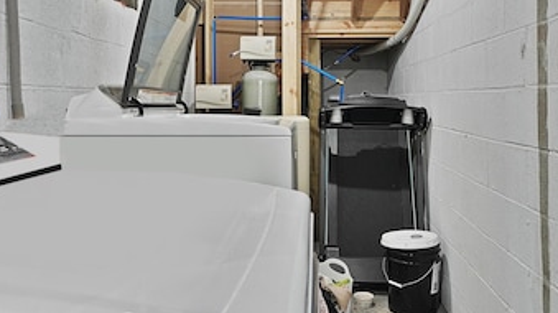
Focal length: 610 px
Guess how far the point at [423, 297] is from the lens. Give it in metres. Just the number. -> 2.62
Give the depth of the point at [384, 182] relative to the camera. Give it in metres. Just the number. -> 3.15
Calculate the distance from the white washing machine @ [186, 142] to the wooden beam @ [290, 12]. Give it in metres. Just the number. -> 1.92
